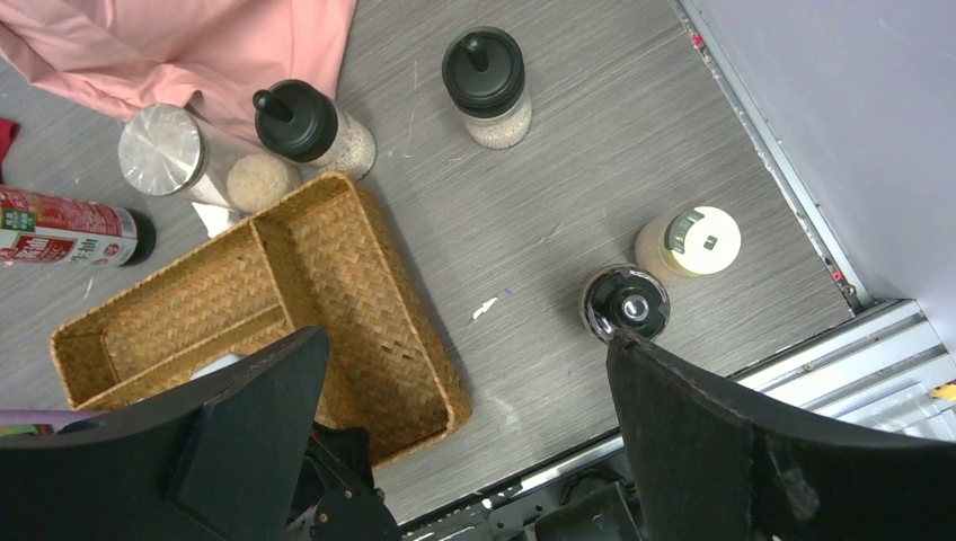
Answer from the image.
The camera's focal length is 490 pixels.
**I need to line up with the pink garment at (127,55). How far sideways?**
left 0.280 m

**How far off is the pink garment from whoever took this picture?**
0.398 m

